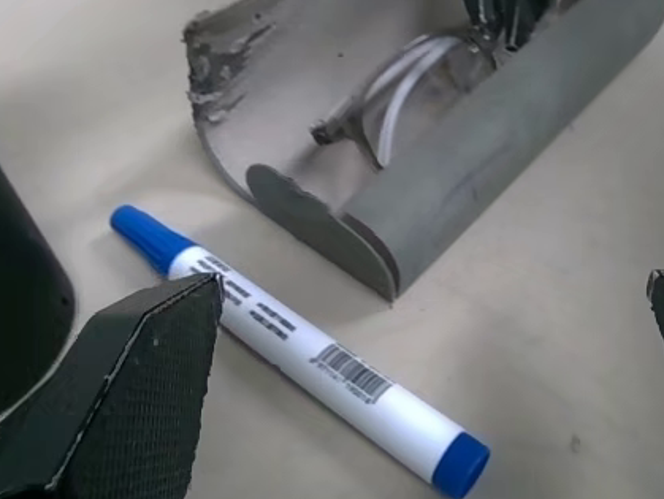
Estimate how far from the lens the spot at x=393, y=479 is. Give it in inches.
5.7 inches.
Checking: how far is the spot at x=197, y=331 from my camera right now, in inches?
3.7 inches.
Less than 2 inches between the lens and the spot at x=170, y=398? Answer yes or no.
No.
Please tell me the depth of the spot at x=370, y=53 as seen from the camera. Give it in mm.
216 millimetres.
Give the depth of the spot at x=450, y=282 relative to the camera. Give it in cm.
18.2 centimetres.
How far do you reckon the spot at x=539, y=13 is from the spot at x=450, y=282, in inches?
4.0 inches.
